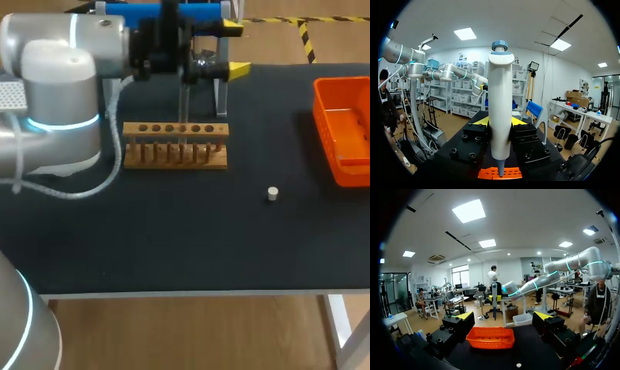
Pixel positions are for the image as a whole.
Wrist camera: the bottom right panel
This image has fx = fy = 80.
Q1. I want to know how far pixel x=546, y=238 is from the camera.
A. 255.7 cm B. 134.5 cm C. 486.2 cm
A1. A

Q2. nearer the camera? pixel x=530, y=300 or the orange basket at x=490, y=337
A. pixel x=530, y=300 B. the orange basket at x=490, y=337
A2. B

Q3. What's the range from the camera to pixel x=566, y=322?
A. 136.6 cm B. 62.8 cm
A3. A

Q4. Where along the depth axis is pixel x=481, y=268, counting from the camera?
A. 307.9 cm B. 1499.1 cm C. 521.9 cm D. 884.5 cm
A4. C

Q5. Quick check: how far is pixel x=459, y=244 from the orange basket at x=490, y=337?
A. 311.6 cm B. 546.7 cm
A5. A

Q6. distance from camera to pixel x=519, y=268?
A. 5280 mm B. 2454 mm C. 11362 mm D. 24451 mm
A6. A

